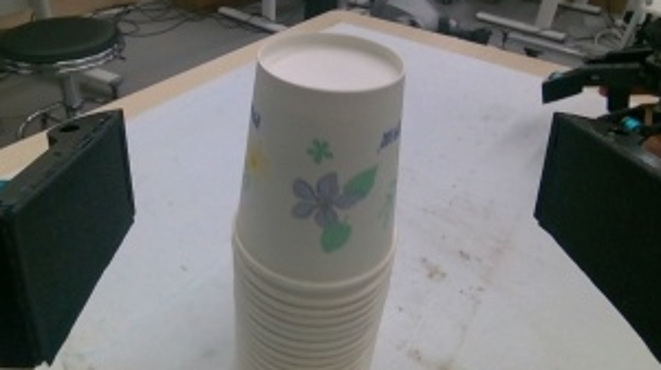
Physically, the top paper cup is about 9.7cm in length.
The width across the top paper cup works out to 5.5cm.
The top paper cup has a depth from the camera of 16.9cm.
